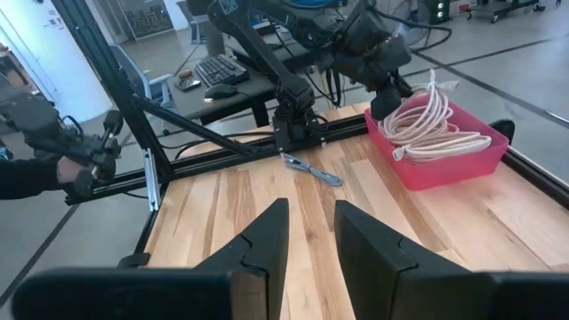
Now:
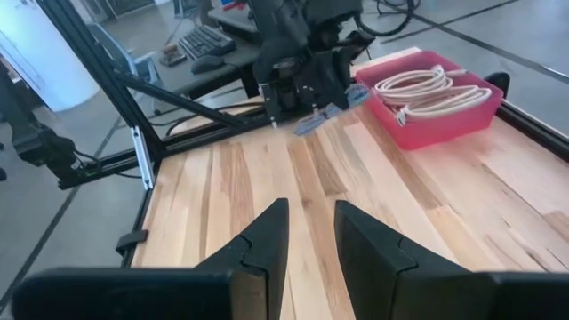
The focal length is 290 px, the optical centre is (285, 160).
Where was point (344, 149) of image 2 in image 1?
[350, 185]
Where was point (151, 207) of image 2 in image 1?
[155, 230]
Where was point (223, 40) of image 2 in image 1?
[237, 70]
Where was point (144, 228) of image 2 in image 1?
[146, 250]
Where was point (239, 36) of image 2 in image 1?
[252, 67]
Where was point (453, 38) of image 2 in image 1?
[459, 79]
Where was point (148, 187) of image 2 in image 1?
[154, 208]
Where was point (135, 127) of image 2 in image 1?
[147, 149]
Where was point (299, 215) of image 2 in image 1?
[301, 247]
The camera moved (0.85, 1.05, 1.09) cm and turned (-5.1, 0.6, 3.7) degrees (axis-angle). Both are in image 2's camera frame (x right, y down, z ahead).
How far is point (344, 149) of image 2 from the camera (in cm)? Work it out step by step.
Match in image 1: (350, 185)
Lens distortion: small
Corrected for the turn = (350, 185) rotated by (5.1, -0.6, -3.7) degrees = (347, 155)
Shift in y = 155 - 149 = 6 px, too small to triangulate
Depth ≈ 59.4 cm
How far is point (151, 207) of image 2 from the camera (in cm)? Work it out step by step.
Match in image 1: (155, 230)
Lens distortion: small
Corrected for the turn = (155, 230) rotated by (5.1, -0.6, -3.7) degrees = (158, 212)
Shift in x = 158 - 151 = 7 px, too small to triangulate
Depth ≈ 62.0 cm
